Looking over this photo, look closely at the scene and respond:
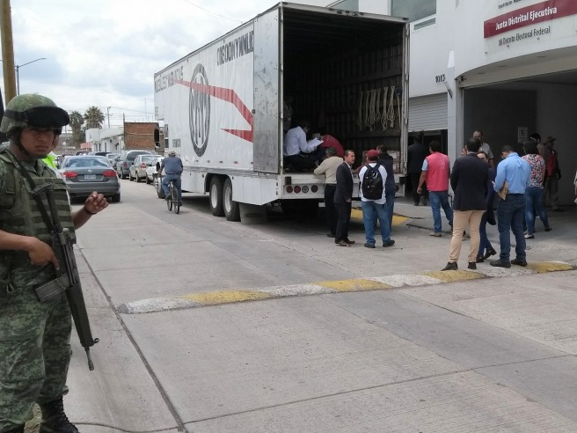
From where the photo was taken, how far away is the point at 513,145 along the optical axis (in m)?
16.3

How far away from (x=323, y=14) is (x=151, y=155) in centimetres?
2222

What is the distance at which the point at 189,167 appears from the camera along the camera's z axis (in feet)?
56.2

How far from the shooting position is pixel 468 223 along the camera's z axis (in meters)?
8.98

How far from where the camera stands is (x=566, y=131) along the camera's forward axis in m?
16.1

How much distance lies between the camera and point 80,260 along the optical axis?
980cm

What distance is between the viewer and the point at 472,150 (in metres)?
9.01

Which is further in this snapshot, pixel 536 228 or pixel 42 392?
pixel 536 228

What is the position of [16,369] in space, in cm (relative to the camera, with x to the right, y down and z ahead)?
(-131, 73, 306)

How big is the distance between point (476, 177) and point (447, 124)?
8145 mm

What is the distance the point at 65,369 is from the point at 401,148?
10133 millimetres

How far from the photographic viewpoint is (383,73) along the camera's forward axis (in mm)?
13002

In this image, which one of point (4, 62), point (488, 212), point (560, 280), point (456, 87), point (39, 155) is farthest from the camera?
point (456, 87)

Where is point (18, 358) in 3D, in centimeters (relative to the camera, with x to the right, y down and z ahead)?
(-130, 68, 306)

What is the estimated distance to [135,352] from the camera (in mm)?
5441

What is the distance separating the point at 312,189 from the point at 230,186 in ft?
10.3

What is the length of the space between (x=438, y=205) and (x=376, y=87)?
301 cm

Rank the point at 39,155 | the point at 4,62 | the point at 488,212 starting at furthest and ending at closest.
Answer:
1. the point at 4,62
2. the point at 488,212
3. the point at 39,155

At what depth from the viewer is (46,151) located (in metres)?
3.26

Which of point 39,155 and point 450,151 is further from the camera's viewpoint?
point 450,151

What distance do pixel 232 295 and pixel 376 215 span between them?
442cm

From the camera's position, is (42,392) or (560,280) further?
(560,280)

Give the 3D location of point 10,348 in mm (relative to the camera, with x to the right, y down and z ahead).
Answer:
(-1333, 630, 3054)
